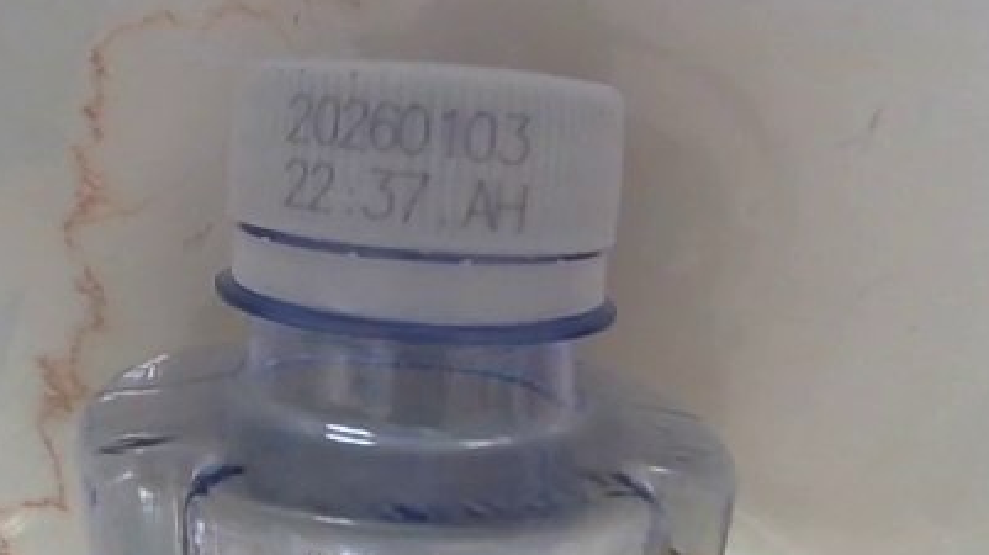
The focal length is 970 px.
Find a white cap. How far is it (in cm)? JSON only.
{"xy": [410, 193], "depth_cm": 8.5}
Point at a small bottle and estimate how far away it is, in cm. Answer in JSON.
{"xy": [405, 551], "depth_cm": 6.8}
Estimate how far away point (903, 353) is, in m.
0.107
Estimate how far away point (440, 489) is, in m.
0.073
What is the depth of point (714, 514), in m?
0.108
